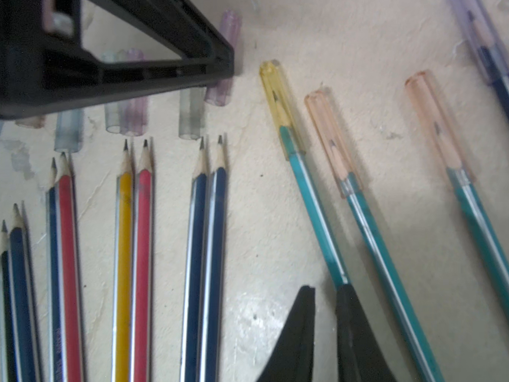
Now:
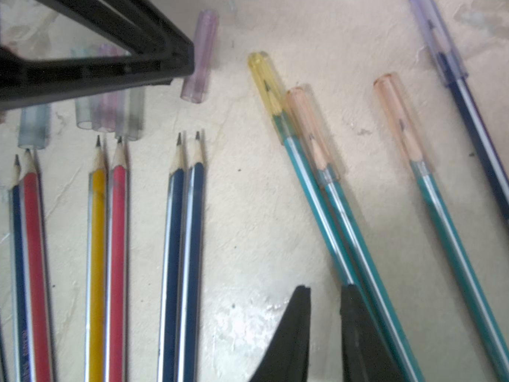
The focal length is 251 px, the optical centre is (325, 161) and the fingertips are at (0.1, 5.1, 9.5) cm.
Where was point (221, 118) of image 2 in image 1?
[243, 122]
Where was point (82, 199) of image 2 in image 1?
[110, 201]
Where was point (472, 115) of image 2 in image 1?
out of view
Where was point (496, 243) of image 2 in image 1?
out of view
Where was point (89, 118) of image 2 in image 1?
[117, 122]
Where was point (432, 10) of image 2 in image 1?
out of view
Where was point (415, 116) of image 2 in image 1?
[452, 119]
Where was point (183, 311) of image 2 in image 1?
[204, 319]
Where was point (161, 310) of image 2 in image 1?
[184, 317]
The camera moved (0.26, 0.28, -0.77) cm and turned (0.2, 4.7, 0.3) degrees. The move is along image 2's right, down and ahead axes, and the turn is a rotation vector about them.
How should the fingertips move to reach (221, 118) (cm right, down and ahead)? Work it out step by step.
In image 1: (243, 122)
Lens distortion: small
Without the rotation = (243, 122) rotated by (-0.2, -4.7, -0.3) degrees = (219, 122)
Parallax in y = 122 - 118 = 4 px, too small to triangulate
Estimated depth ≈ 13.4 cm
Right of the camera ≈ -5.6 cm
Down from the camera ≈ -2.1 cm
Offset = (right, down, depth) - fingertips = (-5.6, -2.1, 13.4) - (0.1, 5.1, 9.5) = (-5.7, -7.2, 3.9) cm
Is that point where the fingertips would close? no
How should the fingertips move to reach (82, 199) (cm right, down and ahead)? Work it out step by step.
In image 1: (110, 201)
Lens distortion: small
Without the rotation = (110, 201) rotated by (-0.2, -4.7, -0.3) degrees = (72, 206)
Parallax in x = 72 - 82 = -10 px
Pixels from centre = 72 - 325 = -253 px
Depth = (focal length × move right - pixels from centre × move ahead) / parallax = (251 × 0.26 - (-253) × (-0.77)) / (-10) = (65.26 - 194.81) / (-10) = -129.55 / (-10) = 13.0 cm
Right of the camera ≈ -12.7 cm
Down from the camera ≈ 1.8 cm
Offset = (right, down, depth) - fingertips = (-12.7, 1.8, 13.0) - (0.1, 5.1, 9.5) = (-12.8, -3.3, 3.5) cm
Is that point where the fingertips would close? no
